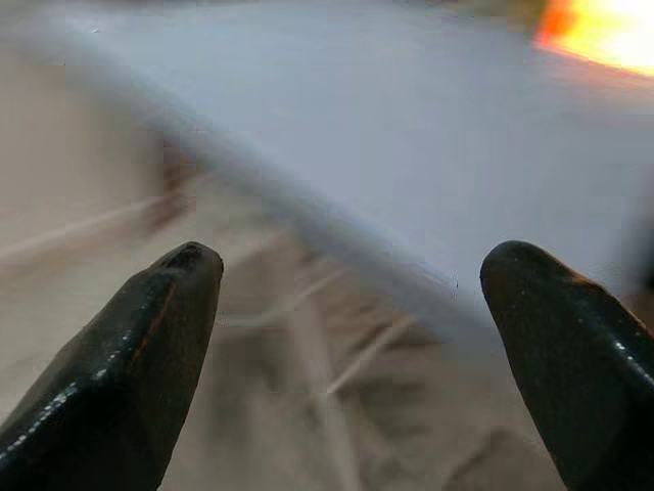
(1) Estimate, in the real 3D scene, the distance from the point at [582, 350] to the point at [230, 395]. I need it in inches. Tell me briefly.
Solution: Approximately 38.6 inches.
(2) Could you check if the point at [454, 410] is closer to the camera than 20 inches?
Solution: No.
(3) Can you tell how far the point at [285, 144] is from the camera (inches)? Answer in a sentence.
Solution: It's roughly 15.2 inches from the lens.
(4) Estimate depth: the point at [386, 215]. I need it in inches. Tell me briefly.
Solution: Close to 11.8 inches.
